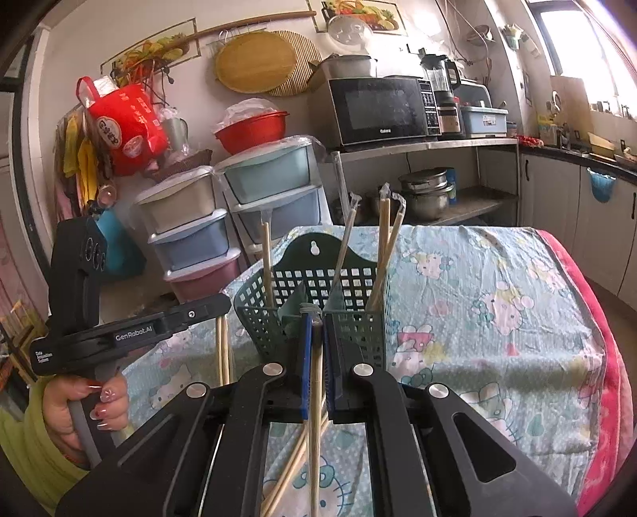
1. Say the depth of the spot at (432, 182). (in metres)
The camera is 0.899 meters from the spot at (432, 182).
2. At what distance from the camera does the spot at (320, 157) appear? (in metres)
Around 0.828 meters.
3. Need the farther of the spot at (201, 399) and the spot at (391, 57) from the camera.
The spot at (391, 57), by depth.
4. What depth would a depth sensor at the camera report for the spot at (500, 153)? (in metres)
Somewhere near 1.083 meters.
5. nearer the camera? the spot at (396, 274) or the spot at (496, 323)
Pretty sure it's the spot at (496, 323).
